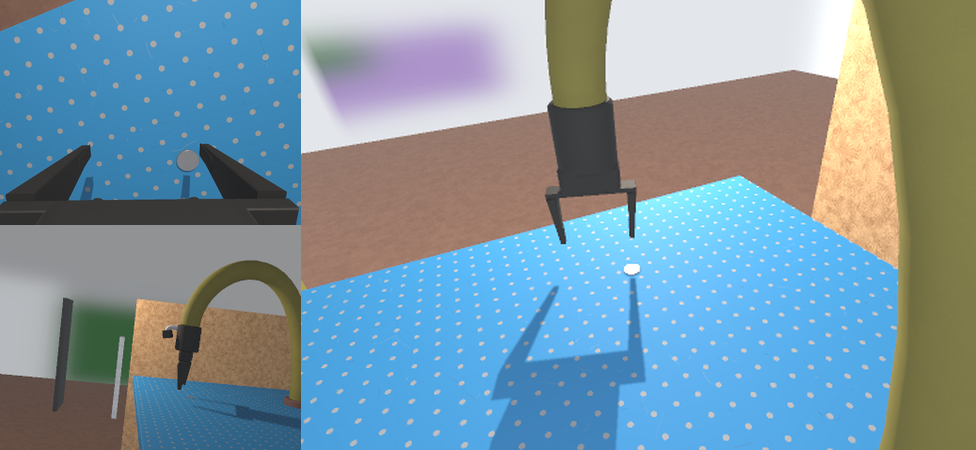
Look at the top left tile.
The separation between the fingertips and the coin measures 5.8 cm.
